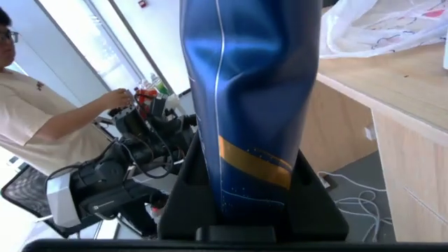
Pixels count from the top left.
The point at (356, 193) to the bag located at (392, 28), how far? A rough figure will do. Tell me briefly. Looks like 1043mm.
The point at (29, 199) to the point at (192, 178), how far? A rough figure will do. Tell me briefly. Looks like 1969mm.
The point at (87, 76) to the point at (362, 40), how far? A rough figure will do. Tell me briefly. Looks like 3277mm.
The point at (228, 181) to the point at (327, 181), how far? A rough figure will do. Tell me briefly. Looks like 1466mm.
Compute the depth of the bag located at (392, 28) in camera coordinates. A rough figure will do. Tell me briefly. About 417mm from the camera.
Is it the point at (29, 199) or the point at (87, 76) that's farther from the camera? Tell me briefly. It would be the point at (87, 76).
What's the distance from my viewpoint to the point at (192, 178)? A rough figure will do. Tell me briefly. That's 84mm.
